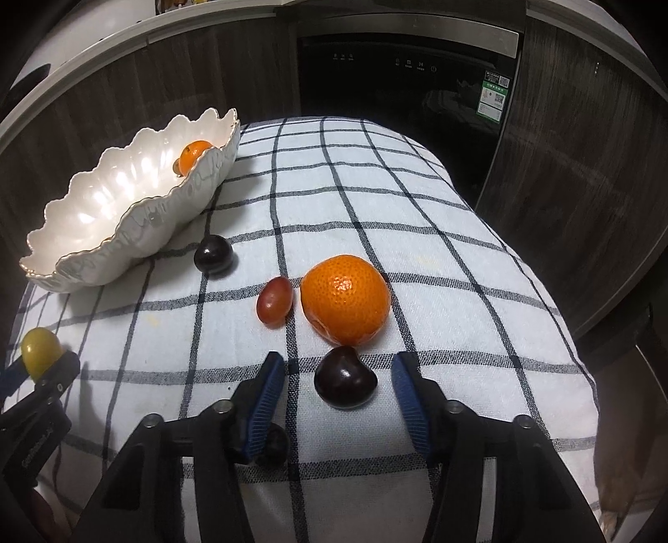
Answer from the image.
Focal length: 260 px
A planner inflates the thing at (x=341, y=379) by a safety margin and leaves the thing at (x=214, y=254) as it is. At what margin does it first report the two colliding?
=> 9.5 centimeters
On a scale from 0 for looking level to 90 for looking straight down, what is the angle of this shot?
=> 50 deg
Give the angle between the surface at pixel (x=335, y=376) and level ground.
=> 21 deg
